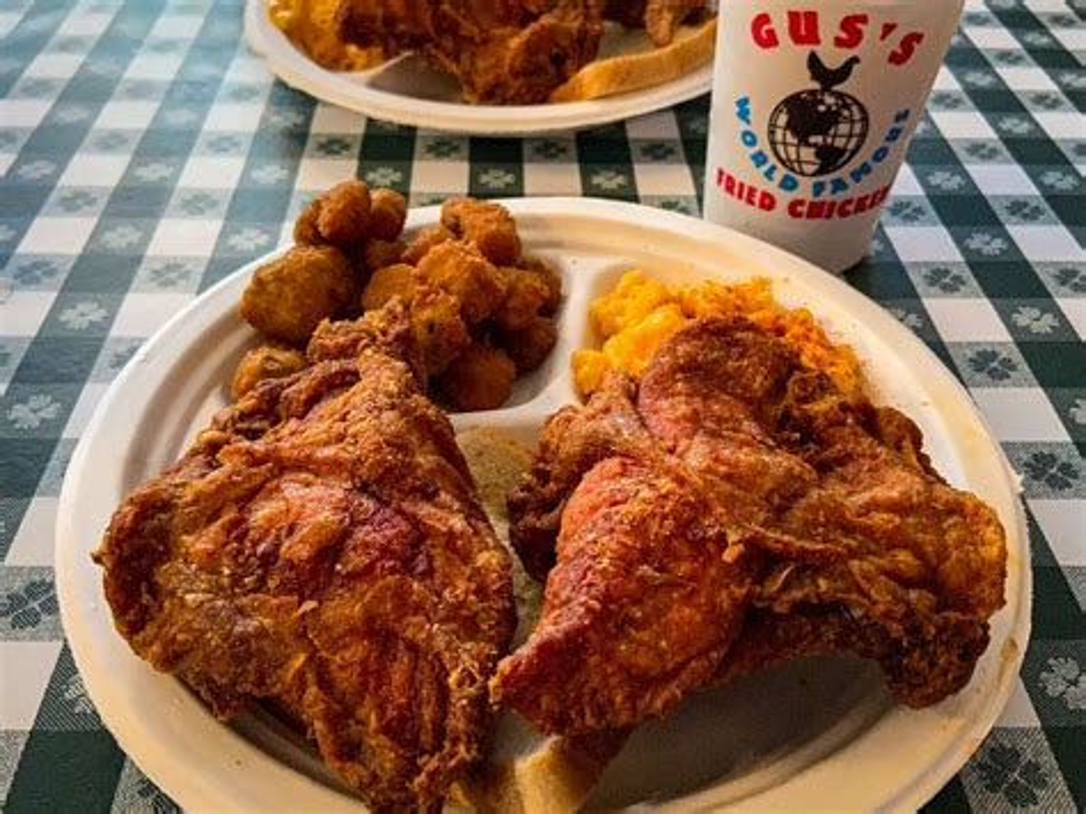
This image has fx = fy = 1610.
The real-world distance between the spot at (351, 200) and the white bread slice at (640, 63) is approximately 16 cm.
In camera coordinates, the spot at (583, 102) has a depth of 60 cm.
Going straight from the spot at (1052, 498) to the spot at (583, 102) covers 23 cm.
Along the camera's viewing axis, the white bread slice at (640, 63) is 60 cm out.
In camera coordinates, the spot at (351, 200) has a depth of 48 cm.
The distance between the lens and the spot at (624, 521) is 37 cm.
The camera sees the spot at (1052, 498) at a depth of 47 cm.
